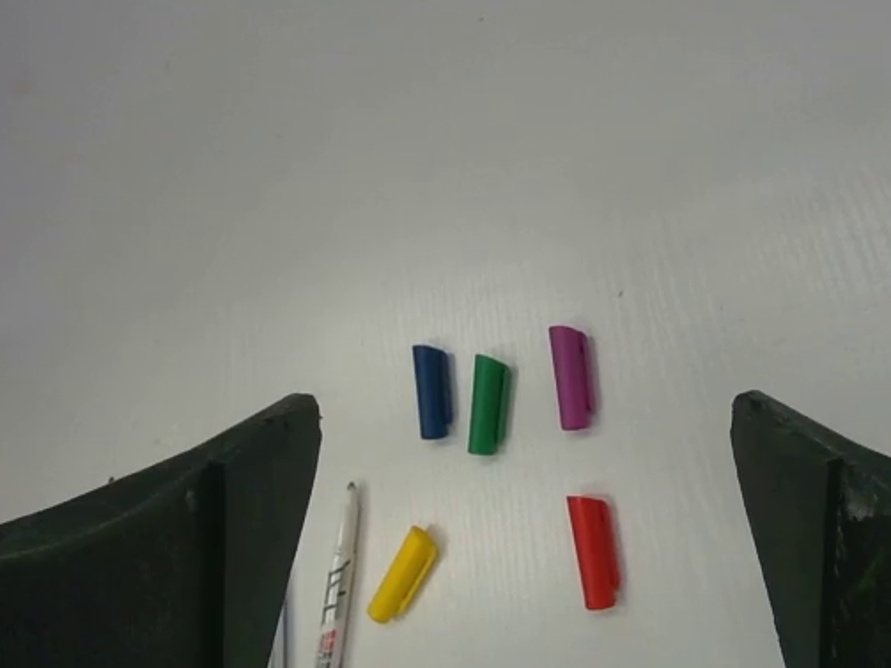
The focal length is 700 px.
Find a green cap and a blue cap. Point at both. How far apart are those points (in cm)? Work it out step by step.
Green cap: pixel (491, 376), depth ≈ 28.9 cm
Blue cap: pixel (433, 364), depth ≈ 30.4 cm
Offset in the image plane ≈ 2.7 cm
Depth offset = 30.4 − 28.9 = 1.5 cm
Straight-line distance = √(offset in the image plane² + depth offset²) = √(2.7² + 1.5²) = 3.1 cm
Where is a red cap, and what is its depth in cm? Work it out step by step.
Pixel: (590, 514)
Edges: (587, 497), (605, 607)
Span in pixels = √((605 − 587)² + (607 − 497)²) = 111 px
Physical span ≈ 4.0 cm
Distance from the camera = focal length × physical span ÷ span in pixels = 700 × 4.0 ÷ 111 = 25.2 cm
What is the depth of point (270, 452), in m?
0.12
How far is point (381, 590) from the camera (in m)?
0.29
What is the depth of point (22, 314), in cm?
45.9
